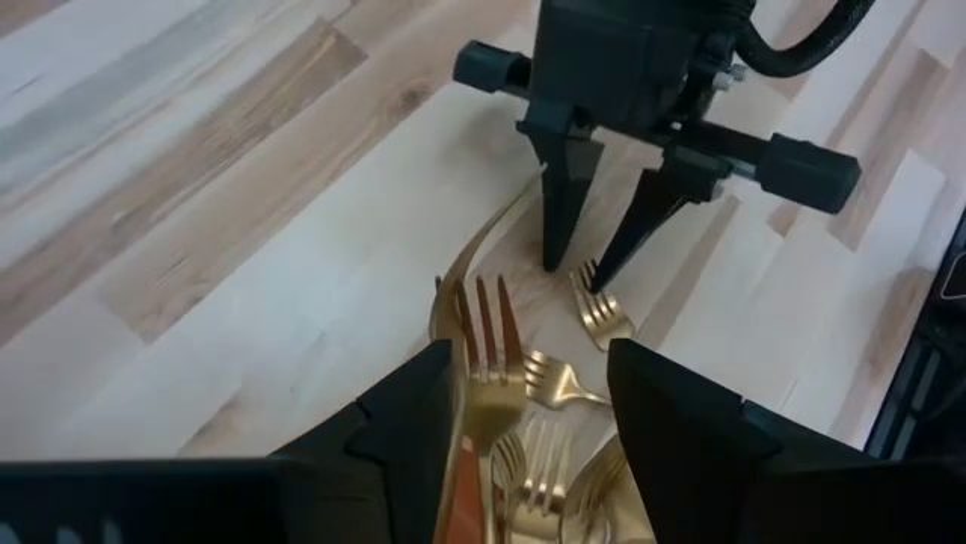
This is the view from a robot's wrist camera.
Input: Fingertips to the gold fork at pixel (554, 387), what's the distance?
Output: About 0.150 m.
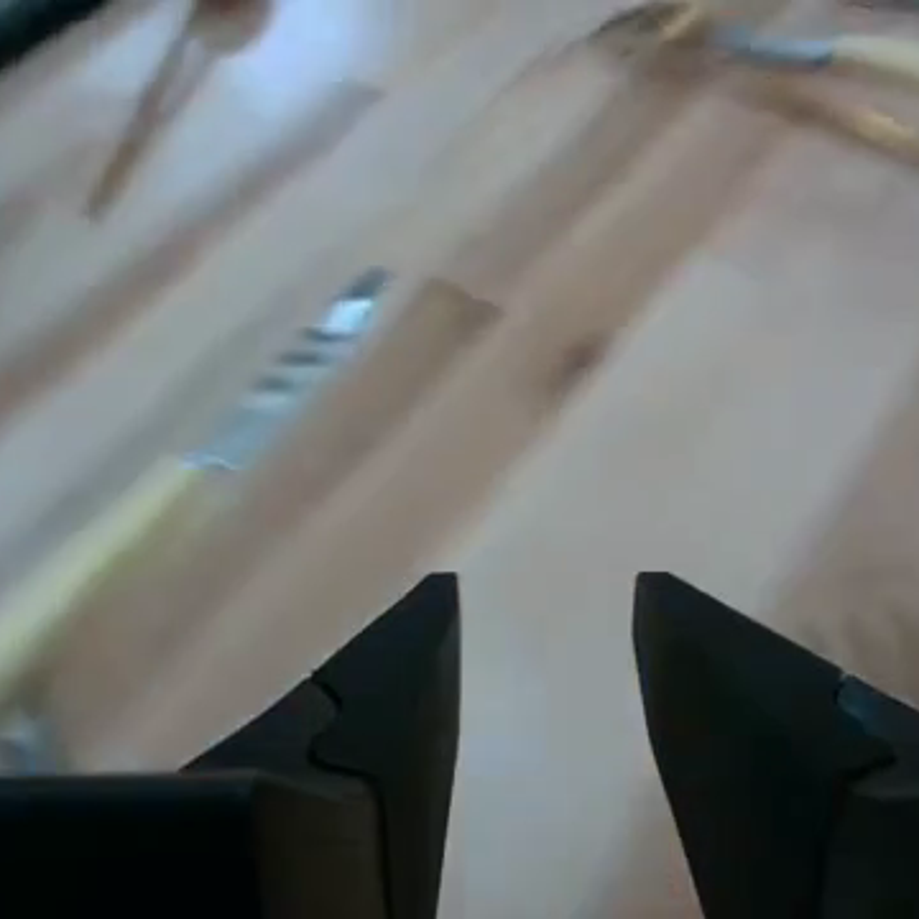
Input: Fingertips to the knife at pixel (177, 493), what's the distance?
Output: About 0.211 m.
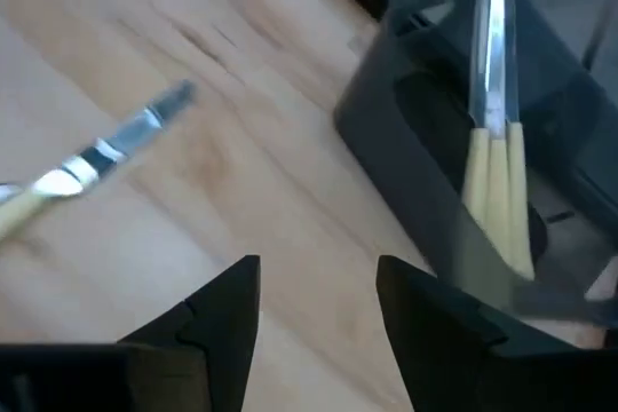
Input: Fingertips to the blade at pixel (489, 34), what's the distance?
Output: About 0.215 m.
